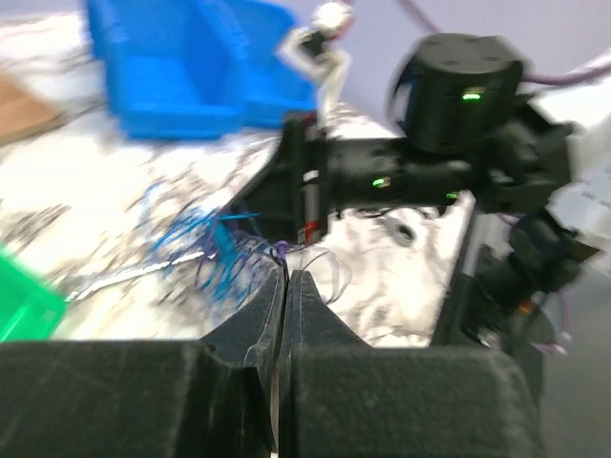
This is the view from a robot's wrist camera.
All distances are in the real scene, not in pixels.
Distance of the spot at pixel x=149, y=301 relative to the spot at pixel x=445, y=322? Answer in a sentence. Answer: The distance of the spot at pixel x=445, y=322 from the spot at pixel x=149, y=301 is about 33.4 centimeters.
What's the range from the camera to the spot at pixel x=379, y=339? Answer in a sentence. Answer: As far as I can tell, the spot at pixel x=379, y=339 is 39.6 centimeters from the camera.
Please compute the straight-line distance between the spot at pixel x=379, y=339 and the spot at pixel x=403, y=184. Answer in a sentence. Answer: The distance of the spot at pixel x=379, y=339 from the spot at pixel x=403, y=184 is about 18.8 centimeters.
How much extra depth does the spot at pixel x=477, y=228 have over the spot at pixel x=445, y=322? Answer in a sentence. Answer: Along the optical axis, the spot at pixel x=477, y=228 is offset behind the spot at pixel x=445, y=322 by 17.9 centimeters.
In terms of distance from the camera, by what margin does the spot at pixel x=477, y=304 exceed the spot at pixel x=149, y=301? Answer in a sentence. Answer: From the viewpoint, the spot at pixel x=477, y=304 is farther than the spot at pixel x=149, y=301 by approximately 16.0 centimeters.
